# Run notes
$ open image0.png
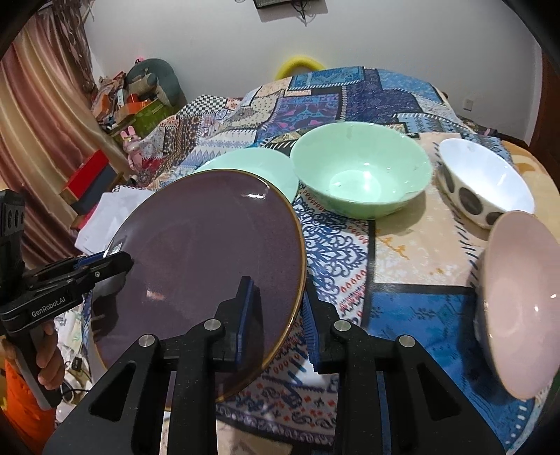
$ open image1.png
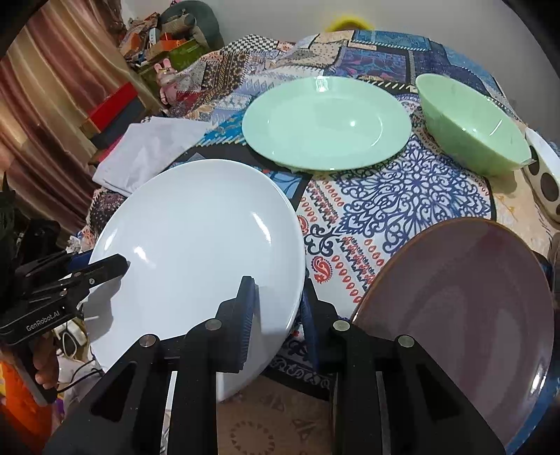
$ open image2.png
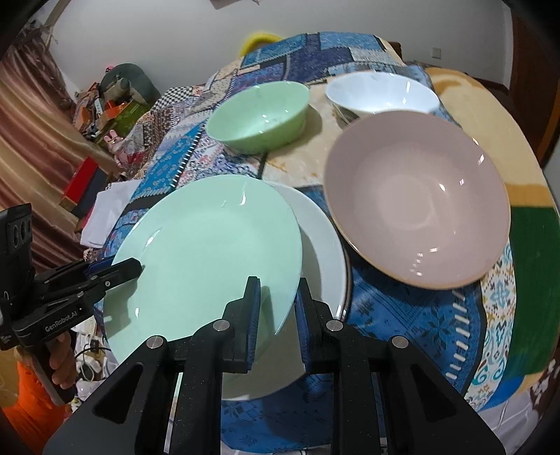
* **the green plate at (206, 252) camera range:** 16.0 cm
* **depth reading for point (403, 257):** 14.0 cm
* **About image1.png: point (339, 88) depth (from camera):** 22.9 cm
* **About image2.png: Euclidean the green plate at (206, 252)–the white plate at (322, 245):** 8.6 cm
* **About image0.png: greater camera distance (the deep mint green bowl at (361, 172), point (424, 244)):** The deep mint green bowl at (361, 172)
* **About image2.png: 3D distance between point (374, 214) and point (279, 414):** 17.5 cm
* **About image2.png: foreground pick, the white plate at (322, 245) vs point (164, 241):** The white plate at (322, 245)
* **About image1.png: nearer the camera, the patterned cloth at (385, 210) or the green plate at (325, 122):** The patterned cloth
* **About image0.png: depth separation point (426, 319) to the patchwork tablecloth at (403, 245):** 3.9 cm
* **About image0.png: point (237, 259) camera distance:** 14.8 cm
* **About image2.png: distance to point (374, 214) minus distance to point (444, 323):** 5.8 cm
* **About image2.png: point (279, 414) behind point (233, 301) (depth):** 2.2 cm
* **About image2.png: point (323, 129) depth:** 24.8 cm
